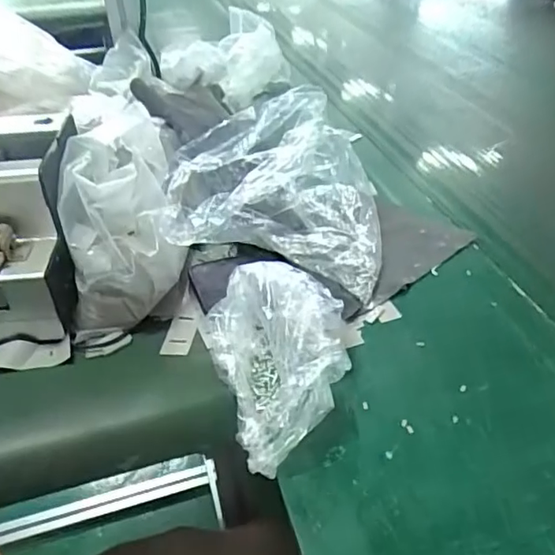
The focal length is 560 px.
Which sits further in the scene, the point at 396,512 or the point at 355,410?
the point at 355,410

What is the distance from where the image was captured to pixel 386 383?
1.558 ft

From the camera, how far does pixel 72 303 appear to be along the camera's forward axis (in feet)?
1.683

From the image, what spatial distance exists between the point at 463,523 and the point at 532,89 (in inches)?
58.14

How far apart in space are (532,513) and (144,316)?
0.341 m

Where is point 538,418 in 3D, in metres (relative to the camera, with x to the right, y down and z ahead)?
(0.204, 0.110, 0.447)

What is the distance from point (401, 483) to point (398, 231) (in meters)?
0.311

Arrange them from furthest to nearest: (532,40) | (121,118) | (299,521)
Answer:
(532,40)
(121,118)
(299,521)

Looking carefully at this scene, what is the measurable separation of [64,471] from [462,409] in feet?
1.034

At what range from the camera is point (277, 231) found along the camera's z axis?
0.577 metres

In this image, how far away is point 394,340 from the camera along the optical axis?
1.675 ft

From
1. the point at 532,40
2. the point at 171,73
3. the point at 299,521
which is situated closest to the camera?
the point at 299,521

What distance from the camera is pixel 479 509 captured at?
0.389 meters

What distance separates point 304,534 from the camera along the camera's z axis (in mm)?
382

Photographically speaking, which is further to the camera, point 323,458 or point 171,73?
point 171,73

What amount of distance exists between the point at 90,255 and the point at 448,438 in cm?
33.0

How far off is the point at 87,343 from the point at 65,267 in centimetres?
7.2

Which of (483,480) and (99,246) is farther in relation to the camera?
(99,246)

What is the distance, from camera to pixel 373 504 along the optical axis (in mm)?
392

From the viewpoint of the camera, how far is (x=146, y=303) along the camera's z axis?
1.633 ft

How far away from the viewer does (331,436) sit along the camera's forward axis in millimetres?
434

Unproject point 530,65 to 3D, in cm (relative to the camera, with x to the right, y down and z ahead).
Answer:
(67.6, -56.7, 150.0)

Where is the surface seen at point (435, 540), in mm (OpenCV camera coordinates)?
(104, 173, 374)
